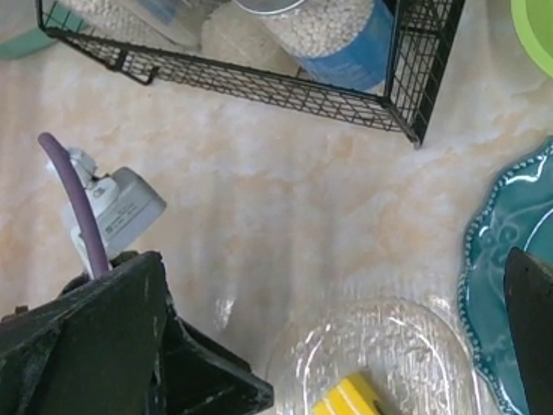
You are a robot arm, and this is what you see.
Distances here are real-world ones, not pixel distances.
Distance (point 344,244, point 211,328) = 12 centimetres
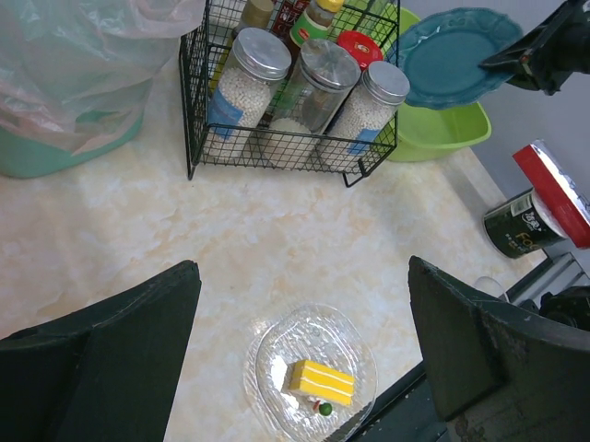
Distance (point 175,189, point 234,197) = 8 centimetres
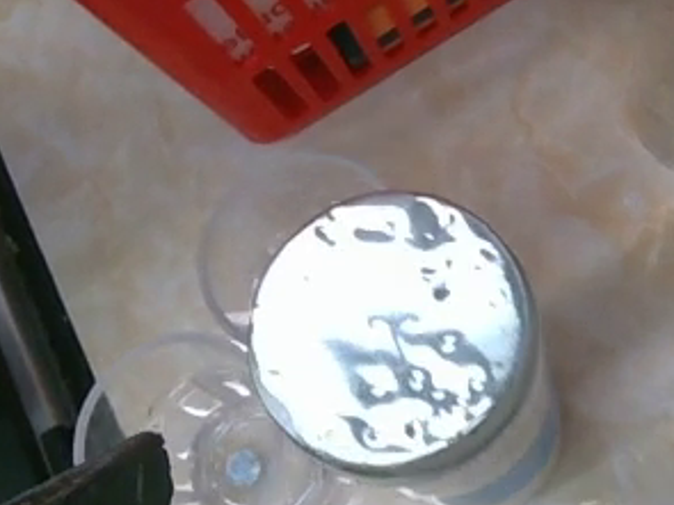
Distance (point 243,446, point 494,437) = 17 centimetres
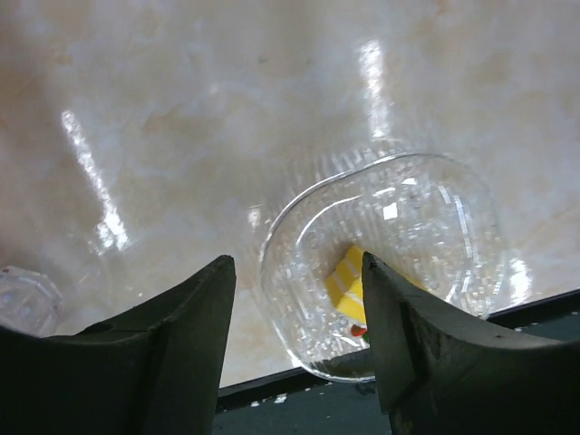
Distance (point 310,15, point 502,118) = 12 centimetres
